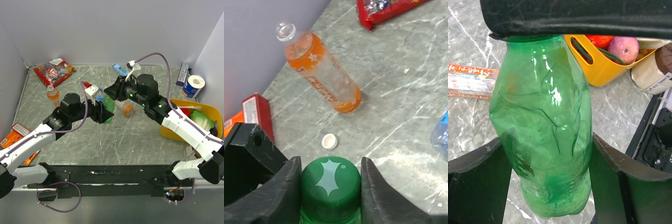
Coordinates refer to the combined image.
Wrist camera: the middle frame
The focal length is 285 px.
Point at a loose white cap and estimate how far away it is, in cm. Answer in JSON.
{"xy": [330, 141], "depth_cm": 56.3}
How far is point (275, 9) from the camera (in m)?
0.695
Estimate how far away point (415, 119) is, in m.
0.496
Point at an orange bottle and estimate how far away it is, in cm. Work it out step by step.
Location: (321, 76)
Opposite edges: (305, 79), (329, 54)
Apparent size = √((329 − 305)² + (79 − 54)²) = 35 px
Real size ≈ 5.6 cm
Depth = focal length × real size ÷ apparent size = 285 × 5.6 ÷ 35 = 45.6 cm
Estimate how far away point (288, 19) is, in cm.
73.0
